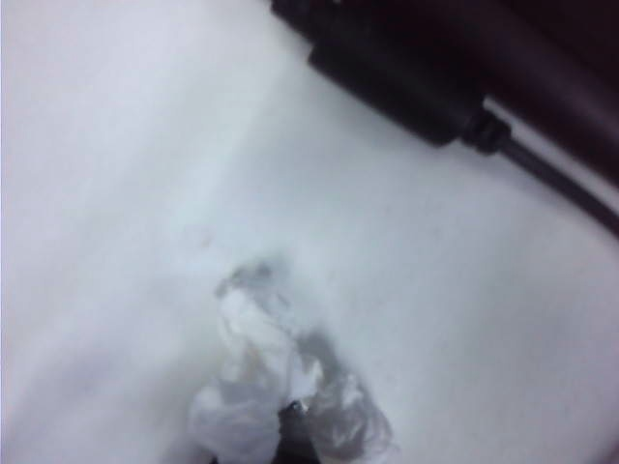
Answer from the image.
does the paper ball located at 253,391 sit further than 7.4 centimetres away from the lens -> Yes
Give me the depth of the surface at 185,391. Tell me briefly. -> Maybe 10.3 centimetres.
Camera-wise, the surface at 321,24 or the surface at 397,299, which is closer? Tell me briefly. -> The surface at 321,24, by the look of it.
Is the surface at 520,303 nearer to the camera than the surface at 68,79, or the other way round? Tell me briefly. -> The nearer one is the surface at 68,79.
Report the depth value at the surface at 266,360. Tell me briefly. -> The depth is 10.3 centimetres.
